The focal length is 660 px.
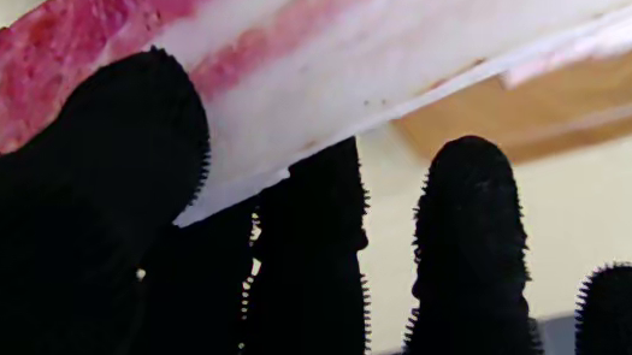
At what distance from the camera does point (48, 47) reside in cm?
12.8

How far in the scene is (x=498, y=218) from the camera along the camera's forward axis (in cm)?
12.9

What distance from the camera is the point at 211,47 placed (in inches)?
4.69

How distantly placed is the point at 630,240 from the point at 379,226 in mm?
135

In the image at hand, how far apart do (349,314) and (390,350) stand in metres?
0.410

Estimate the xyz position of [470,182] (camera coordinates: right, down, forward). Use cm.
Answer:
(2.9, 0.1, 13.1)

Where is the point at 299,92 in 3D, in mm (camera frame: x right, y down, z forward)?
(-3, -15, 116)

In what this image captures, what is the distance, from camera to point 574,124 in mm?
311

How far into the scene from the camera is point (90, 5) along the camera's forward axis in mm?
127

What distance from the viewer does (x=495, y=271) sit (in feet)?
0.414

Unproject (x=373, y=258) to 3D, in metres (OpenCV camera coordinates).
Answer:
(0.035, 0.050, 0.415)

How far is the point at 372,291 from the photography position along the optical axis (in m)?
0.448

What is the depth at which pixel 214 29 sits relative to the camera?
11.9 cm

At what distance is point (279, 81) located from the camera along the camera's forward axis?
116 mm
